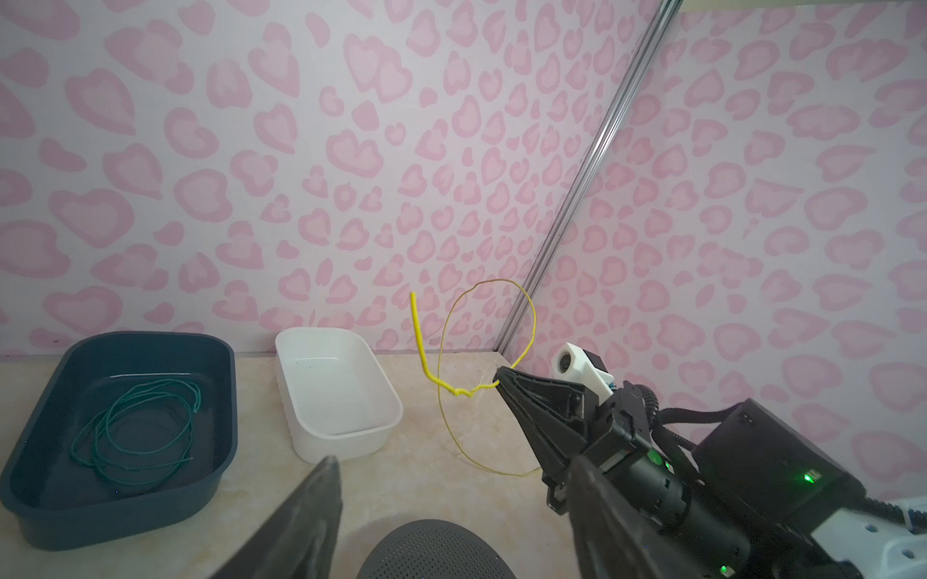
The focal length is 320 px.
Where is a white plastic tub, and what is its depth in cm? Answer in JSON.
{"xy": [343, 405], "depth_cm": 56.6}
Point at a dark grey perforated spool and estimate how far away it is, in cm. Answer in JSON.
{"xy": [432, 549], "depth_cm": 35.2}
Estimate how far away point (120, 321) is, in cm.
47.9
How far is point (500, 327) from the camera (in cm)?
102.5
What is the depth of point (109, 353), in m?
0.420
